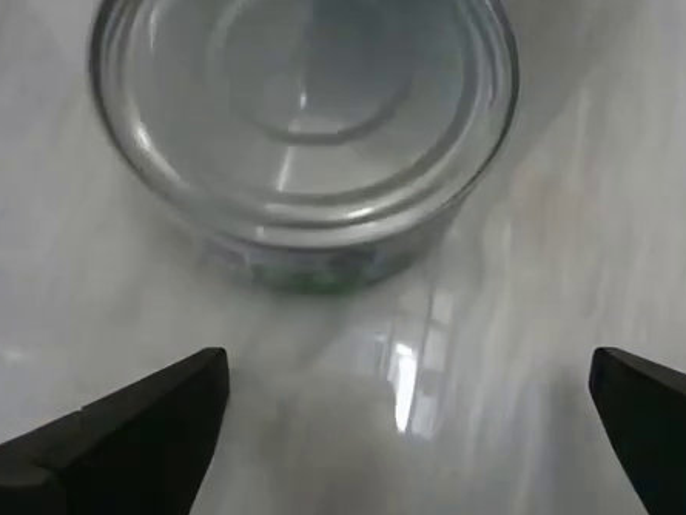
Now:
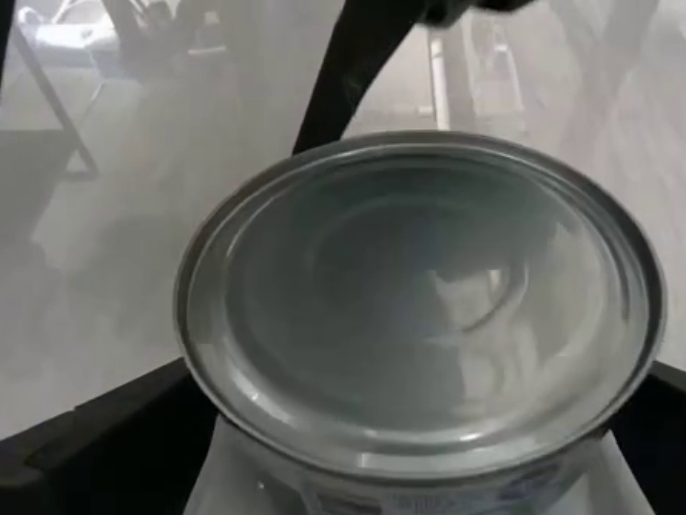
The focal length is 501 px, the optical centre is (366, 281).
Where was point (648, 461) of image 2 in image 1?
on the gripper
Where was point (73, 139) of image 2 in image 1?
out of view
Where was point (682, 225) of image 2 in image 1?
[656, 48]
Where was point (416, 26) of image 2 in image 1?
out of view
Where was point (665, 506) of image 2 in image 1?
on the gripper
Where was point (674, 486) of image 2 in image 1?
on the gripper
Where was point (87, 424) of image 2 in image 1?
on the gripper
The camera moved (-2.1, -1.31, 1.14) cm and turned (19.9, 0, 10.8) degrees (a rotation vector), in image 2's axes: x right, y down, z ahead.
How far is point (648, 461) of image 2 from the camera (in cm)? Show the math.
In image 1: it moves with the camera, so can't triangulate
Depth: about 9.0 cm
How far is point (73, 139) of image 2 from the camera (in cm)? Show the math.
In image 1: out of view, so can't triangulate
Depth: about 17.8 cm
